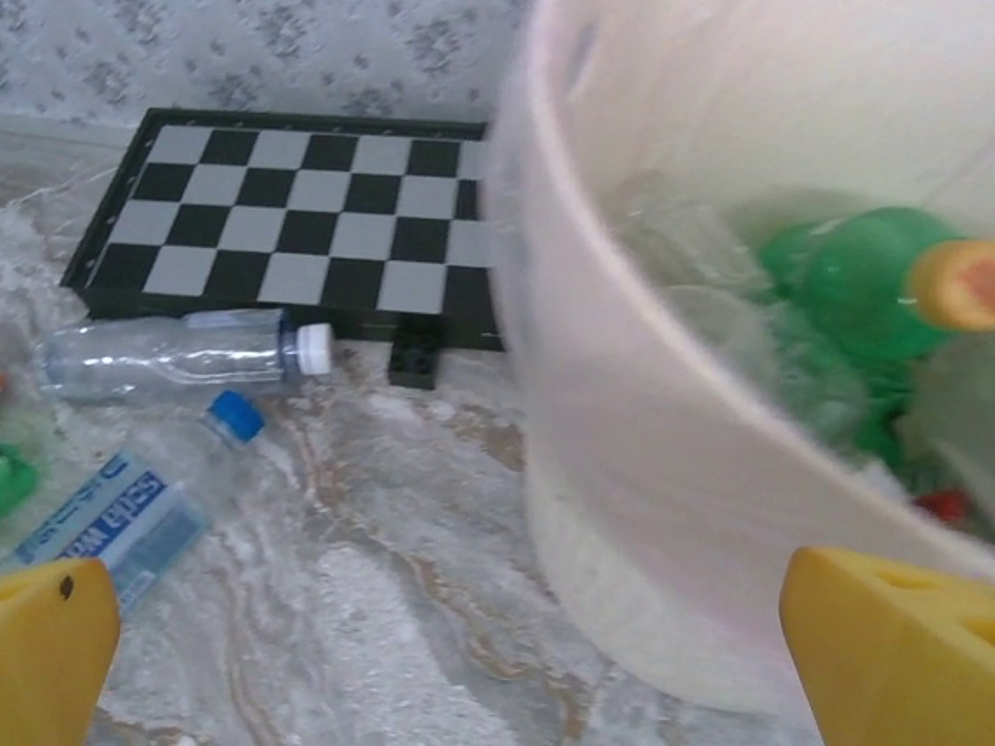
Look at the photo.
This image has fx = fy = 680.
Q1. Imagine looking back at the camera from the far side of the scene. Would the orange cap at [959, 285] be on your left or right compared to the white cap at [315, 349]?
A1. left

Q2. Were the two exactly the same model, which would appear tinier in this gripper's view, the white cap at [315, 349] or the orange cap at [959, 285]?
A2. the white cap

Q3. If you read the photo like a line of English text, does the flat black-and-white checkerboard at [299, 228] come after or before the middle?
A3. before

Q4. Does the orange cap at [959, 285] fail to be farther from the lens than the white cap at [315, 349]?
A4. yes

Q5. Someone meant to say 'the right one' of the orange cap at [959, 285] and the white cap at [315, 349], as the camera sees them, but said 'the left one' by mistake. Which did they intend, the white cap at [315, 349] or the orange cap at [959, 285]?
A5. the orange cap

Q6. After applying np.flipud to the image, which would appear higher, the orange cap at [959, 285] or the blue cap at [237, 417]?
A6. the blue cap

